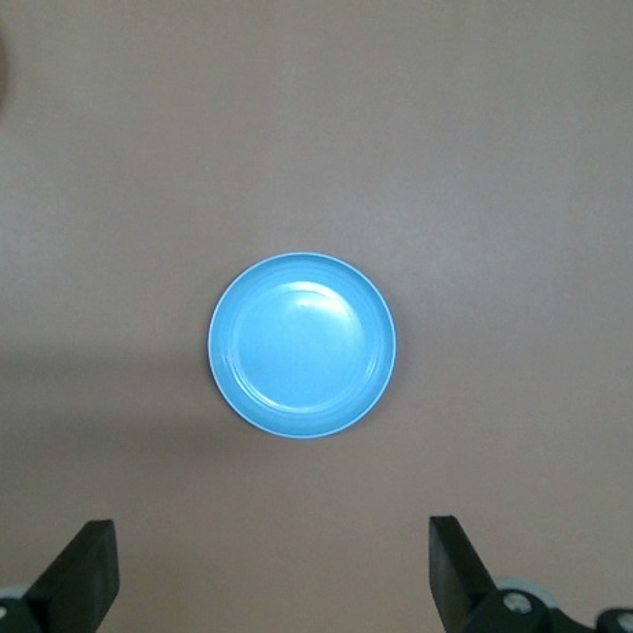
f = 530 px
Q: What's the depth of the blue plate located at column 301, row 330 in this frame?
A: Approx. 57 centimeters.
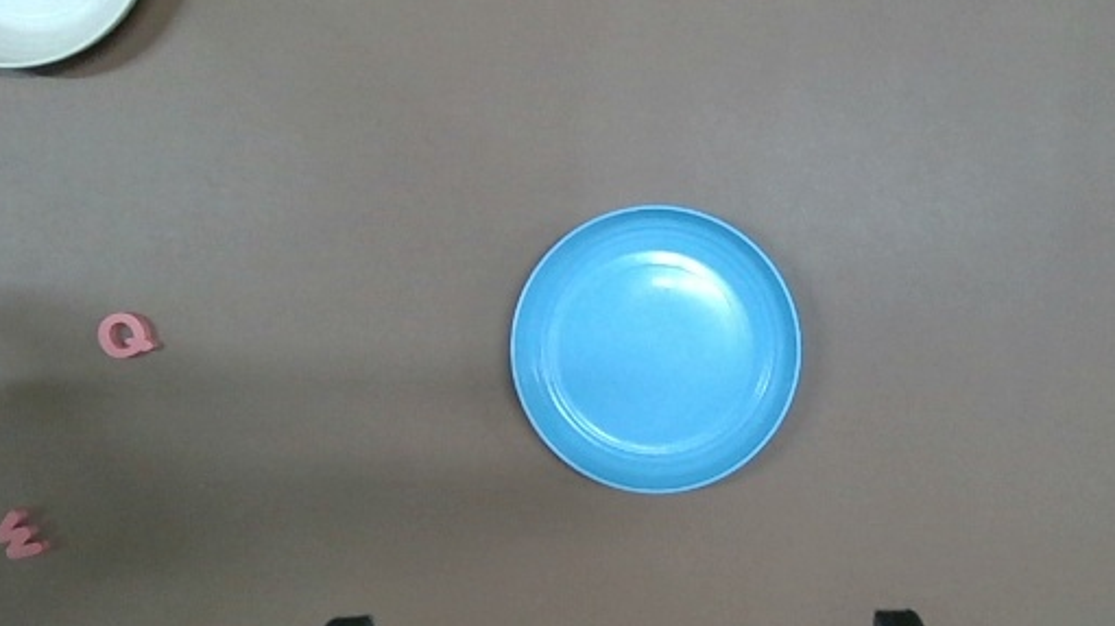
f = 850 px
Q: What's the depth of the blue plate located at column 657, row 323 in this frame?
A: Approx. 59 centimeters.
